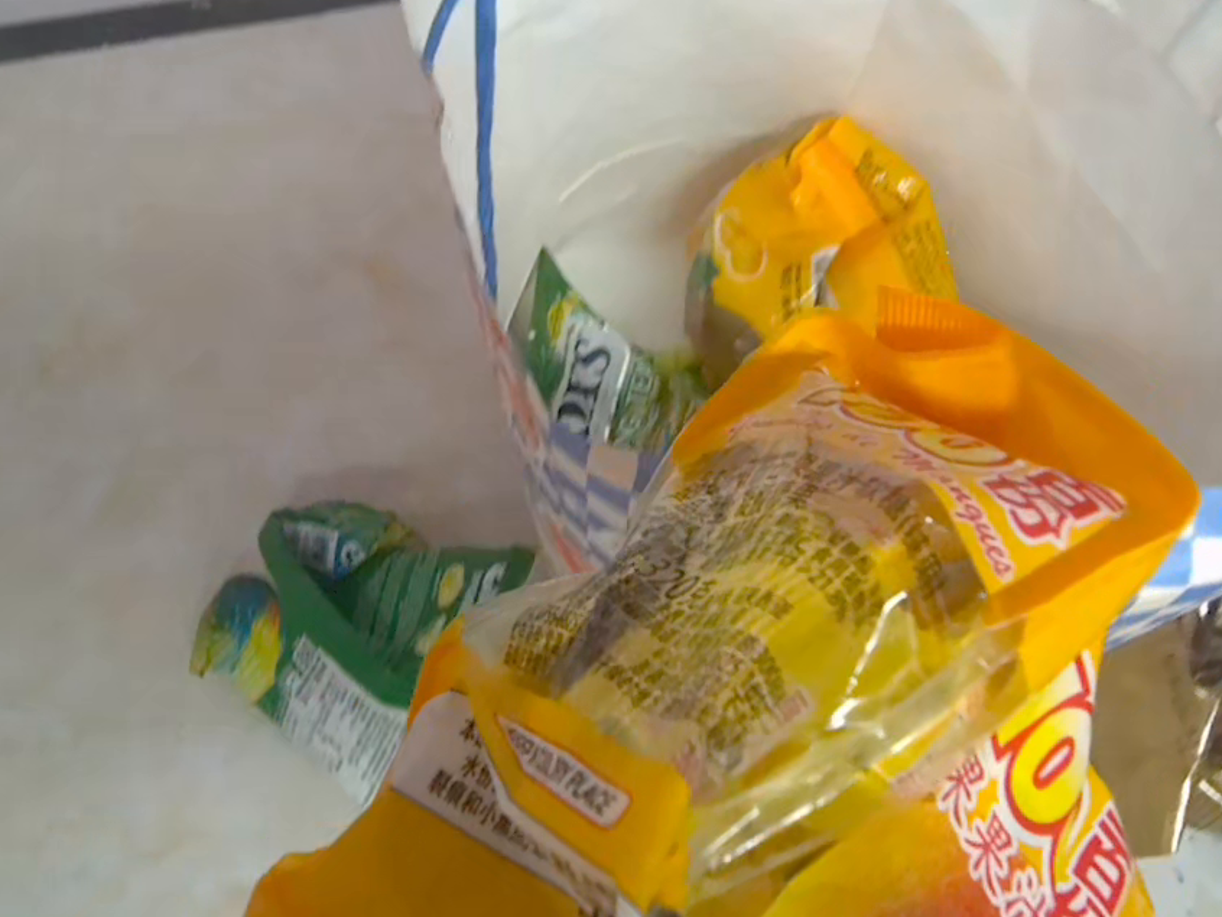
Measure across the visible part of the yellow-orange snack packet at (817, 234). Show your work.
True size ≈ 11.5 cm
Edges: (689, 280), (932, 195)
Size in pixels = √((932 - 689)² + (280 - 195)²) = 257 px
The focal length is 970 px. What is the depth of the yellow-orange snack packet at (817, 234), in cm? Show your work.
Distance from the camera = focal length · true size / size in pixels = 970 · 11.5 / 257 = 43.4 cm
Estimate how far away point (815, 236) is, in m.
0.437
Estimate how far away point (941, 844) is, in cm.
12.9
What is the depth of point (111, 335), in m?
0.527
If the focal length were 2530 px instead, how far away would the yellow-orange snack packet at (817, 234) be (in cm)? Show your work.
Distance from the camera = focal length · true size / size in pixels = 2530 · 11.5 / 257 = 113.2 cm
